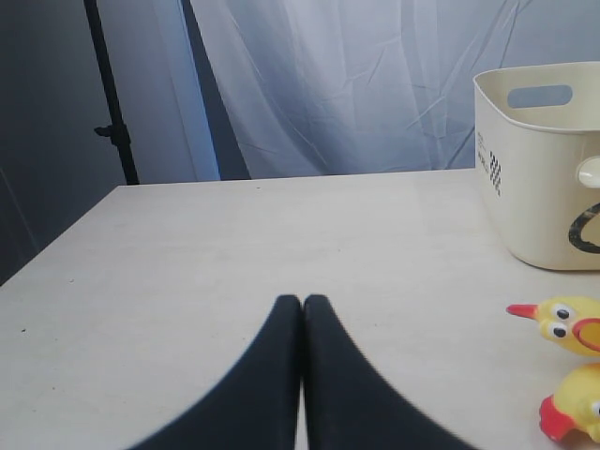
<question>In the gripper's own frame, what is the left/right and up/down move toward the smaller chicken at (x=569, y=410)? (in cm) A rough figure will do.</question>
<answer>Aligning the claw with the smaller chicken at (x=569, y=410) in the end effector's frame takes 16 cm to the right and 15 cm down.</answer>
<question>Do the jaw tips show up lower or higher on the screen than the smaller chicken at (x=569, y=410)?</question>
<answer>The jaw tips are higher in the shot.</answer>
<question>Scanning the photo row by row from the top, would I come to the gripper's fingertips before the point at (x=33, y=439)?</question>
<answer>Yes.</answer>
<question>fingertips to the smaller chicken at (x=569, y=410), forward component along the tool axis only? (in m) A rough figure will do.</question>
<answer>Roughly 0.12 m ahead of the tips.</answer>
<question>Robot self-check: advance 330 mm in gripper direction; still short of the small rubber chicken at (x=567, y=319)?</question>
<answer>no</answer>
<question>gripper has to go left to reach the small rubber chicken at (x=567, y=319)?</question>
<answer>no</answer>
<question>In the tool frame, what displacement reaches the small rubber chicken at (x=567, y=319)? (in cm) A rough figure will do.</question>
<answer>It's 16 cm to the right, 9 cm down and 14 cm forward.</answer>
